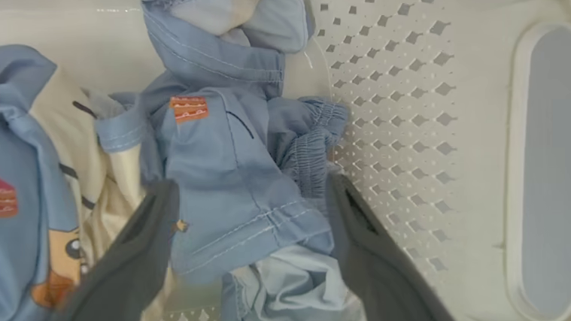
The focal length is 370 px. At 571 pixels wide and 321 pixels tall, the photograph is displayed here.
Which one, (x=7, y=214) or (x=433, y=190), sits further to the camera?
(x=433, y=190)

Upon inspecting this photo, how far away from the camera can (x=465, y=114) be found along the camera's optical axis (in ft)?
0.461

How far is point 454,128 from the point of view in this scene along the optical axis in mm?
146

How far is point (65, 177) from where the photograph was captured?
13.2 cm

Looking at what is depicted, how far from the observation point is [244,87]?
6.60 inches

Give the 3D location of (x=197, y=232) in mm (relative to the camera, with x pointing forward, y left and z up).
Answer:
(151, 35, -29)

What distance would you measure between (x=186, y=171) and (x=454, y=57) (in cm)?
11.1

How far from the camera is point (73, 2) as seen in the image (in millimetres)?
166

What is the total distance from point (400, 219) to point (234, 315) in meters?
0.090

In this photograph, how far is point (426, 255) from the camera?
0.534ft

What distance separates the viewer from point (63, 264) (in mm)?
133

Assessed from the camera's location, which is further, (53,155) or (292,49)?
(292,49)

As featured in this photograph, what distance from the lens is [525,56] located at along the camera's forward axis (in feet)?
0.382

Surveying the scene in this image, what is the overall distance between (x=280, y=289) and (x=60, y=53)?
5.89 inches

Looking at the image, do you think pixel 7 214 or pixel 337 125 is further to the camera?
pixel 337 125

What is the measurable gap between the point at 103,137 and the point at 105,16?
2.95 inches

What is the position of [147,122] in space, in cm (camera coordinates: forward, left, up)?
(14.5, 5.5, 1.5)

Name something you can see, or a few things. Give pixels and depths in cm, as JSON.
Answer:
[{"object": "basket", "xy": [444, 8], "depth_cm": 13.5}]
